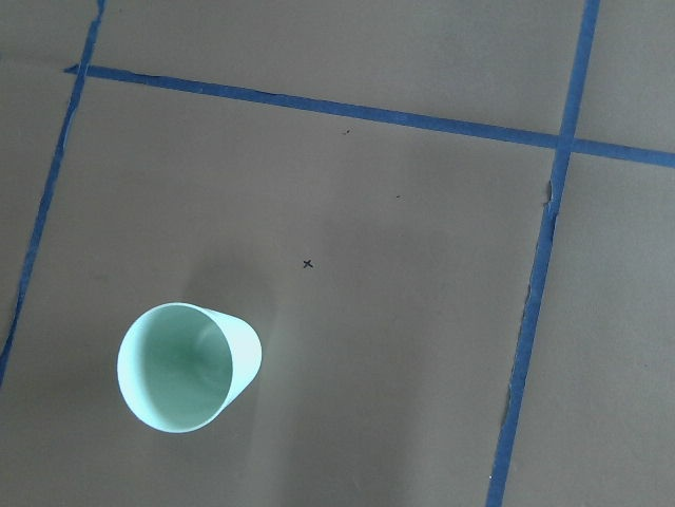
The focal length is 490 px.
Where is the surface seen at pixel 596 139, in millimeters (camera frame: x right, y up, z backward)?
(183, 79, -346)

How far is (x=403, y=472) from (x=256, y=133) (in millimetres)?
277

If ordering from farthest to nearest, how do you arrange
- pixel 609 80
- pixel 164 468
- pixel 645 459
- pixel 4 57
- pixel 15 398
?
pixel 4 57, pixel 15 398, pixel 164 468, pixel 609 80, pixel 645 459

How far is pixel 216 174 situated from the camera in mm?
391

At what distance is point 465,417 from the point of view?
341 mm

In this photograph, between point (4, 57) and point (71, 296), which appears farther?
point (4, 57)

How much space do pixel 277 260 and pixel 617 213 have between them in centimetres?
24.5

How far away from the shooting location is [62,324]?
0.398 metres

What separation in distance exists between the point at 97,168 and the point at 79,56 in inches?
4.08

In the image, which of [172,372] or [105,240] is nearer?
[172,372]

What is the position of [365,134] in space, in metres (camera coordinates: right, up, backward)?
(0.020, 0.090, -0.374)

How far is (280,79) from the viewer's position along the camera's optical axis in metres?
0.390

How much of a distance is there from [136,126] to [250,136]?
101 mm

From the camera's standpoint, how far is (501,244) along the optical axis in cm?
34.9

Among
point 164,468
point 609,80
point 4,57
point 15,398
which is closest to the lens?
point 609,80

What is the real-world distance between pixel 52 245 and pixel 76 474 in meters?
0.185

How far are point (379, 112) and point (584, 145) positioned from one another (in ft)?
0.491

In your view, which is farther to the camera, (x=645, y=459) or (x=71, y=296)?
(x=71, y=296)

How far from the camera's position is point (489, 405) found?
0.339m

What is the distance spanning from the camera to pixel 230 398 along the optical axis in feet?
0.972

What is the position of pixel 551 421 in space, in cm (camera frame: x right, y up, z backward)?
(14.4, -11.6, -33.1)

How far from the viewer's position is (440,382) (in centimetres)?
34.6

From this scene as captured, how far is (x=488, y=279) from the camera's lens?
34.8 cm
